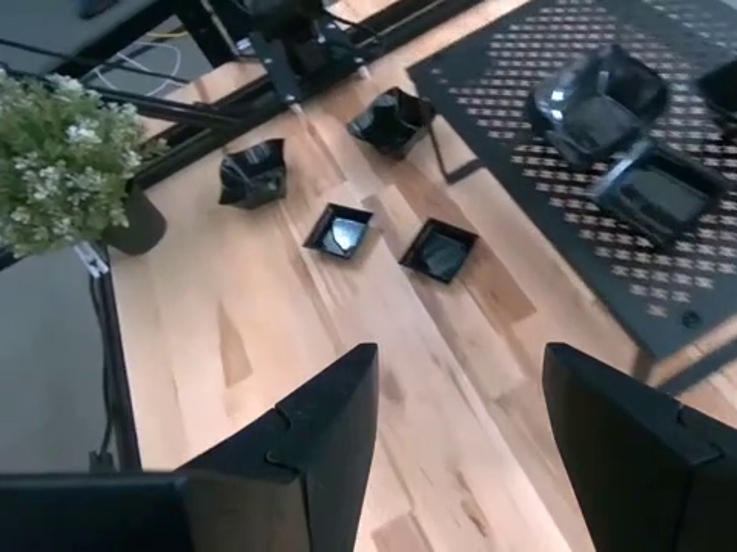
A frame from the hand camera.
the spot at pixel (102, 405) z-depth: 0.549 m
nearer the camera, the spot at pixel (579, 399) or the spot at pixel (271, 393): the spot at pixel (579, 399)
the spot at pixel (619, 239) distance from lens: 0.291 m
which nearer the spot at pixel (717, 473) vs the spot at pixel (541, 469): the spot at pixel (717, 473)
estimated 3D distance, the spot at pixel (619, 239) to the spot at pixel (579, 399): 0.243 m
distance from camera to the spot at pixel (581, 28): 0.394 m
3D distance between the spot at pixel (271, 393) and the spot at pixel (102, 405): 0.192 m
